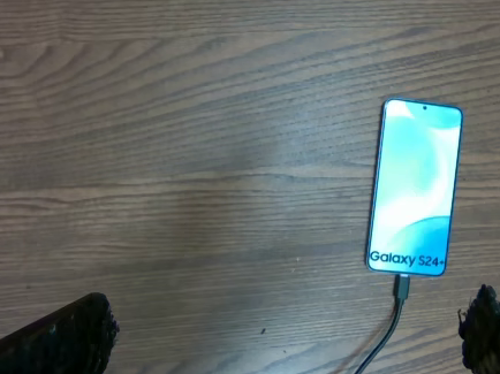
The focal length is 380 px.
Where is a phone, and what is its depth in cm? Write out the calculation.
Pixel: (416, 189)
Edge pixels: (404, 273), (424, 102)
Size in pixels = √((424 − 404)² + (273 − 102)²) = 172 px
Physical size ≈ 15.6 cm
Distance from the camera = focal length × physical size ÷ size in pixels = 380 × 15.6 ÷ 172 = 34.5 cm
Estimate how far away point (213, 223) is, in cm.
33.1
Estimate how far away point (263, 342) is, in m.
0.336
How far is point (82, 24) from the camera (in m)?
0.319
